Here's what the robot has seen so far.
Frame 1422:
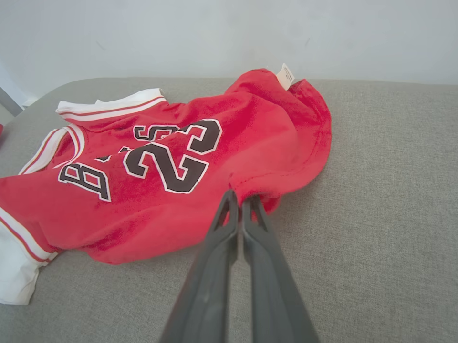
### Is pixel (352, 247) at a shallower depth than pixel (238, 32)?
yep

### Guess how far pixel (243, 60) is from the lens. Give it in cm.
49.8

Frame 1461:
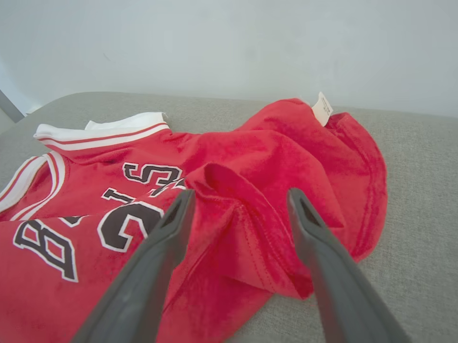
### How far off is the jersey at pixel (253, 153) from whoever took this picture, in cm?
19.8

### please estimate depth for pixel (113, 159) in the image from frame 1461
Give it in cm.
25.6

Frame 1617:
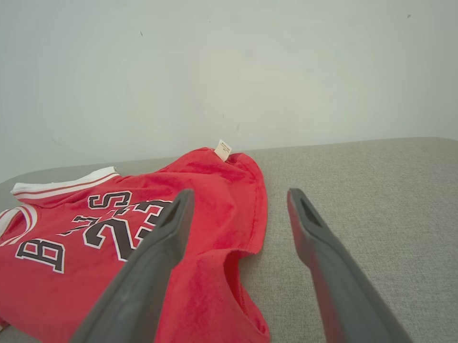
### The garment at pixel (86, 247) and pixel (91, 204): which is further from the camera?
pixel (91, 204)

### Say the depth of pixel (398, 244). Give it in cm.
20.9

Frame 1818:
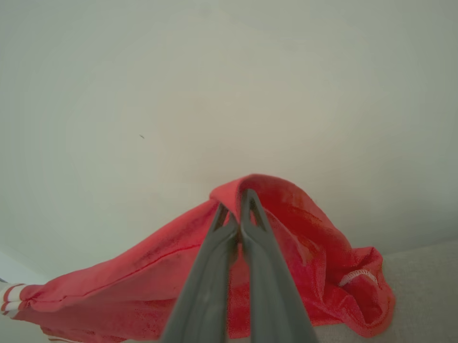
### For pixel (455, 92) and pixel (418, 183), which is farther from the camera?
pixel (418, 183)

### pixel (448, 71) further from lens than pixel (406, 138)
nope

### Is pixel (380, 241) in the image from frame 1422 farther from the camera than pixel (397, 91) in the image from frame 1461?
nope

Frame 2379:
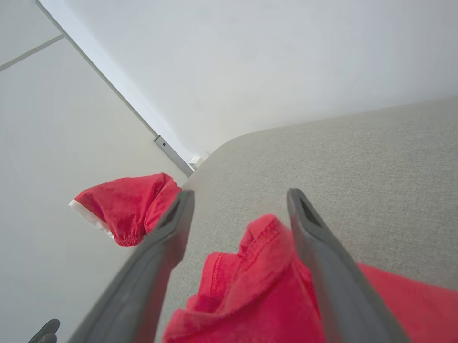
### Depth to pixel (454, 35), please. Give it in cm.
30.8

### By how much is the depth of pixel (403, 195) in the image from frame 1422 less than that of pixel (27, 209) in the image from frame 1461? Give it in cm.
4.5

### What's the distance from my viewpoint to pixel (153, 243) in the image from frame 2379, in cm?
8.1

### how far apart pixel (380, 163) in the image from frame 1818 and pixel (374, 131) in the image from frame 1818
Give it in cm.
4.1

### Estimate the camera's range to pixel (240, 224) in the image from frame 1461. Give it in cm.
15.8

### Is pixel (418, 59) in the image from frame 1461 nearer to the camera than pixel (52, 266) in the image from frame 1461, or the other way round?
pixel (52, 266) in the image from frame 1461

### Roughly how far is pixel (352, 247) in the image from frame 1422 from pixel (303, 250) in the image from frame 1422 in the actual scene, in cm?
3.8

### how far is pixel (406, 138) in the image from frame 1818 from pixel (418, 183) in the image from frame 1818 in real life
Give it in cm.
6.2

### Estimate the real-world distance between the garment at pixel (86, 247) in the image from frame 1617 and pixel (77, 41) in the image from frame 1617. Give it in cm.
54.9

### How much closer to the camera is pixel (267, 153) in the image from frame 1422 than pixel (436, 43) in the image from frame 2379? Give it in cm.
13.3

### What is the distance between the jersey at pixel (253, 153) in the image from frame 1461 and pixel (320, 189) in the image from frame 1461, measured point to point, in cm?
6.2

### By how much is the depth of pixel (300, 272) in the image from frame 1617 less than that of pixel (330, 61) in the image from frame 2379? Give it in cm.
23.6

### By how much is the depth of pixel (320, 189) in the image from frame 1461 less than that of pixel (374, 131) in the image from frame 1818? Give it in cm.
6.8

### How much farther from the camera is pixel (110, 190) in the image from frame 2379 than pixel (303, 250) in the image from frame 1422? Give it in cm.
26.7

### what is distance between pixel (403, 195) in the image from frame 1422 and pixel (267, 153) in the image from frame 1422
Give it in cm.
12.4

